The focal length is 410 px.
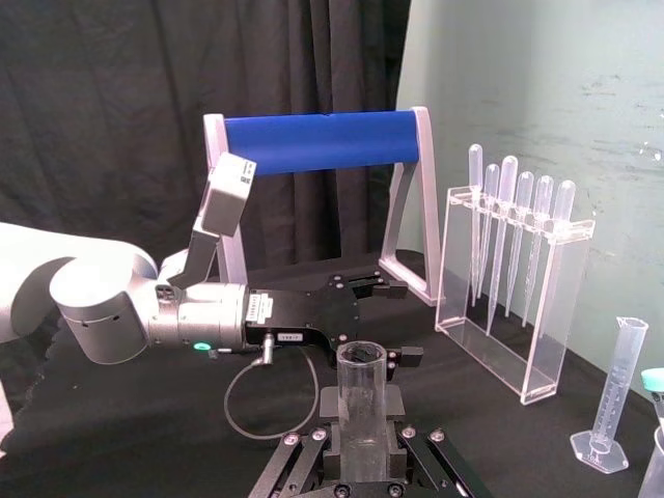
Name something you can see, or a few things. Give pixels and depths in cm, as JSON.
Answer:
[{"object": "tube", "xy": [362, 399], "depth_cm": 14.3}]

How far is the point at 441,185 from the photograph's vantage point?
49.36 inches

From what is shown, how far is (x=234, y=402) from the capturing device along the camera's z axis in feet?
1.43

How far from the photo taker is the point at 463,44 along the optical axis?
1.06m

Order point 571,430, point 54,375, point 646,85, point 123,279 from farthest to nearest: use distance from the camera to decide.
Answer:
point 646,85 → point 54,375 → point 571,430 → point 123,279

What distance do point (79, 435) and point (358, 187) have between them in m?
0.69

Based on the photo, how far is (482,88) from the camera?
1.01 m

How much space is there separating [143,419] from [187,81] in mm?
945

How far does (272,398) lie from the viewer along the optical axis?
439 millimetres

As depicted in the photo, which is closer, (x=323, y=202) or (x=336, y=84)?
(x=336, y=84)

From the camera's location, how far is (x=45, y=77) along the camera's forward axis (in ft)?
3.38

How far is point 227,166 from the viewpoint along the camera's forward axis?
0.27 metres

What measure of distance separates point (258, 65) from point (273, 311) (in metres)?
0.91

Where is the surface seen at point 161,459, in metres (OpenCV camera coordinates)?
(-0.156, 0.187, 0.368)

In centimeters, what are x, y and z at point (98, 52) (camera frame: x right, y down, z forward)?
(-59.8, -51.2, 102.8)

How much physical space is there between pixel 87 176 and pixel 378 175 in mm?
817

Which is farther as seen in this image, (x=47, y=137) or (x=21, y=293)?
(x=47, y=137)

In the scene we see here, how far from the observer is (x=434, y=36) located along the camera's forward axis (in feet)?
3.89
